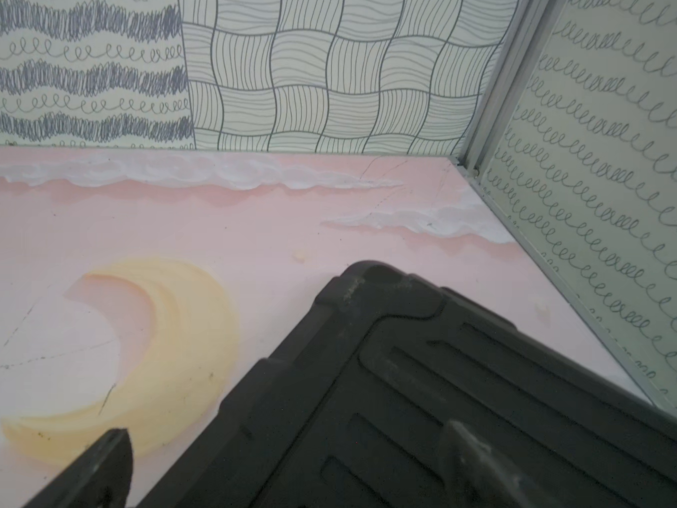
The camera is separated from the point at column 466, row 66 by forty-five centimetres.
The distance between the lens and the point at column 395, row 181 is forty-two centimetres.
As far as I can tell, the point at column 49, row 9 is thirty centimetres from the camera.
From where the picture was taken, the point at column 379, row 155 is about forty-six centimetres away.
The segment joining the point at column 49, row 9 and the point at column 466, row 66 has a length of forty-eight centimetres.
Along the camera's viewing axis, the point at column 94, row 503 is seven centimetres out.
When the point at column 213, row 314 and the point at column 170, row 406 are compared by camera distance, the farther is the point at column 213, row 314.
The Euclidean distance from the point at column 94, row 503 to the point at column 395, row 181 measures thirty-nine centimetres.
